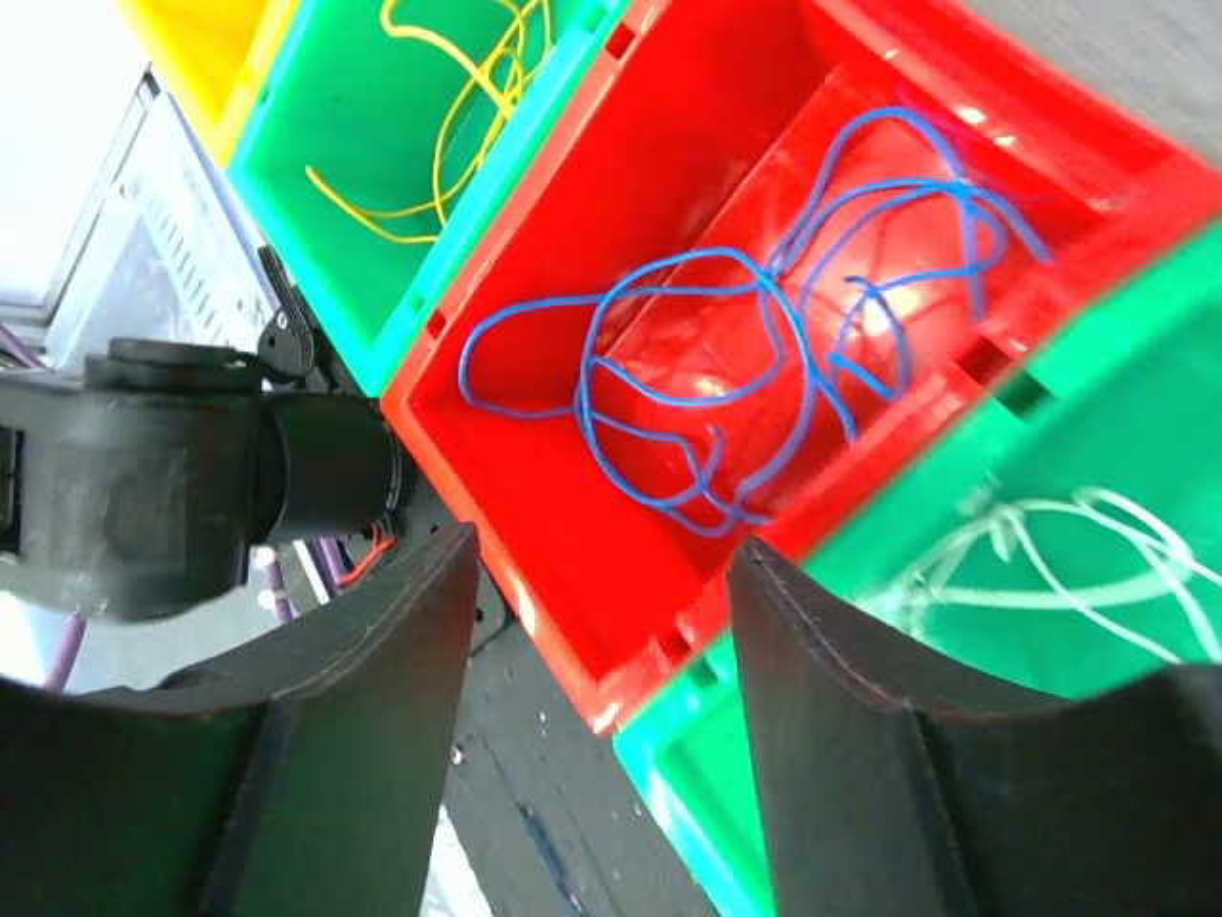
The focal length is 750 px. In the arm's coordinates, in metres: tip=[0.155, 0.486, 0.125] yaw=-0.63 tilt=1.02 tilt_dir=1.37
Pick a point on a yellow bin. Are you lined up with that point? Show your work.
Yellow bin: pixel (214, 48)
Where the gripper would land if it went straight down: (787, 520)
Offset right in the picture ~ -0.220 m
Offset up in the picture ~ 0.187 m
Picture right, in the arm's axes = (cos(yaw), sin(yaw)) = (cos(-0.63), sin(-0.63)) = (0.808, -0.589)
Picture up, in the arm's axes = (-sin(yaw), cos(yaw)) = (0.589, 0.808)
Move = offset right * picture right + offset up * picture up = -0.220 * (0.808, -0.589) + 0.187 * (0.589, 0.808) = (-0.068, 0.281) m
New position = tip + move = (0.155, 0.486) + (-0.068, 0.281) = (0.087, 0.767) m
Length of the move = sqrt((-0.068)**2 + 0.281**2) = 0.289 m
Lined up (within 0.02 m)? 0.289 >= 0.02, so no
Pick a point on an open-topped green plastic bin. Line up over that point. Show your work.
Open-topped green plastic bin: pixel (354, 104)
Where the gripper would land if it went straight down: (787, 520)
Offset right in the picture ~ -0.142 m
Offset up in the picture ~ 0.147 m
Picture right, in the arm's axes = (cos(yaw), sin(yaw)) = (cos(-0.63), sin(-0.63)) = (0.808, -0.589)
Picture up, in the arm's axes = (-sin(yaw), cos(yaw)) = (0.589, 0.808)
Move = offset right * picture right + offset up * picture up = -0.142 * (0.808, -0.589) + 0.147 * (0.589, 0.808) = (-0.028, 0.202) m
New position = tip + move = (0.155, 0.486) + (-0.028, 0.202) = (0.127, 0.688) m
Length of the move = sqrt((-0.028)**2 + 0.202**2) = 0.204 m
Lined up before moving (within 0.02 m)? 0.204 >= 0.02, so no
